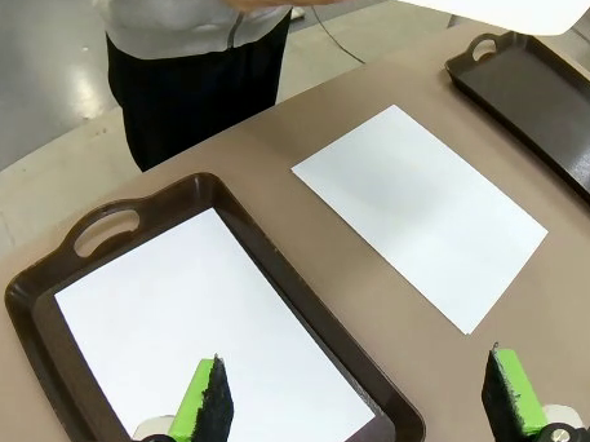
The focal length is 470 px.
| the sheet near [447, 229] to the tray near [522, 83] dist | 0.384 m |
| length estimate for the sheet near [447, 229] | 0.297 m |
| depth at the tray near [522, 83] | 0.786 m |
